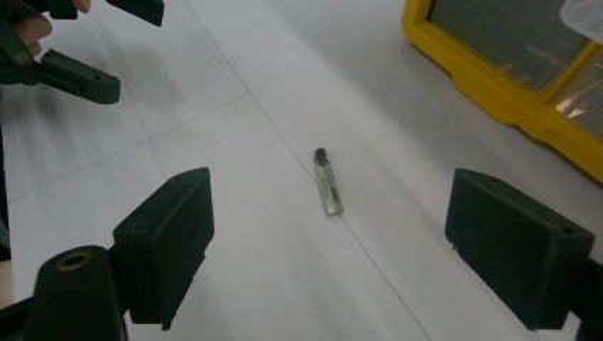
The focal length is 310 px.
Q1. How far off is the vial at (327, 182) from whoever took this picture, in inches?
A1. 8.5 inches

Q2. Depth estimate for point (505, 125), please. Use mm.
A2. 239 millimetres

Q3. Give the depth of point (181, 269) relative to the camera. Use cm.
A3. 7.4 centimetres

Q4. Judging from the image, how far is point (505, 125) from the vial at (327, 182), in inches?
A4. 5.9 inches

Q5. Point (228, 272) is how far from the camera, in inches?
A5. 7.6 inches

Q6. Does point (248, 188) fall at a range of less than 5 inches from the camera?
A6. Nope

